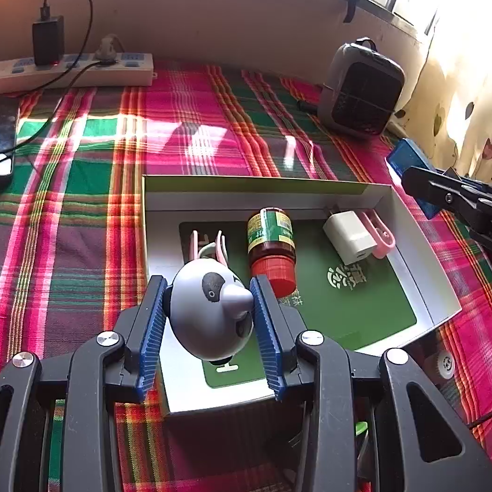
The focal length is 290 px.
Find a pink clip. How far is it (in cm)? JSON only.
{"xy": [378, 228], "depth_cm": 23.2}
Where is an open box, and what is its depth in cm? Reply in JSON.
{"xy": [425, 265], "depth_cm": 20.4}
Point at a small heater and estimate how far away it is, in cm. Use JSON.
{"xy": [362, 97], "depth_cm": 33.4}
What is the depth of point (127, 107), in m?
0.31
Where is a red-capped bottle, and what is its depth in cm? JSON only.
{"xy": [271, 247], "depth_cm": 17.4}
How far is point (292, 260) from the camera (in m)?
0.17
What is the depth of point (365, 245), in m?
0.20
